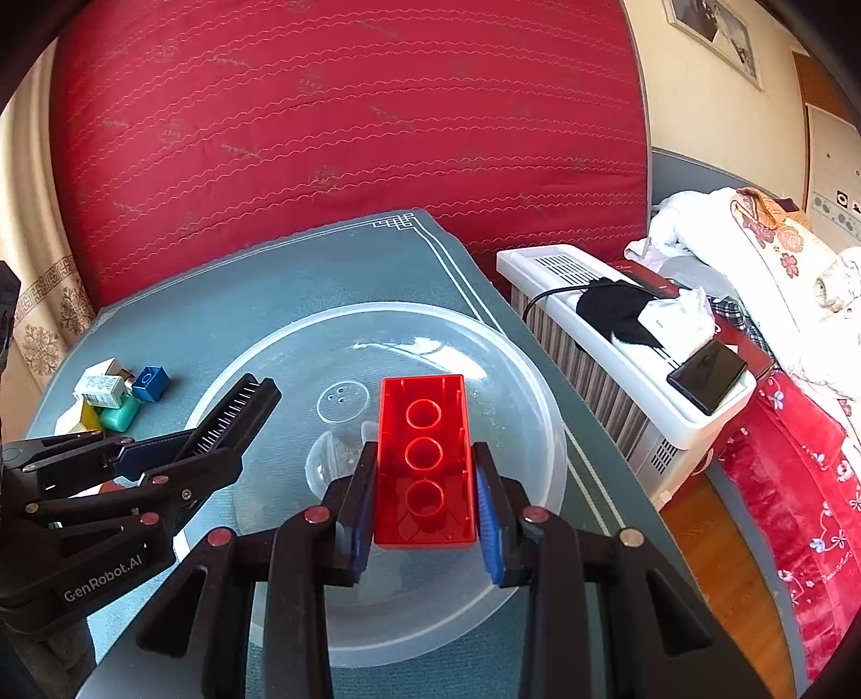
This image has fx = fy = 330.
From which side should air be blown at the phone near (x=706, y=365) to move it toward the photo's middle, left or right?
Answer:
right
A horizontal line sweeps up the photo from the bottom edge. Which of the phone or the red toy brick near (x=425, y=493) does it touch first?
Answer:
the red toy brick
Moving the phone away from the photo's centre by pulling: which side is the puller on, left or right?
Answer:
right
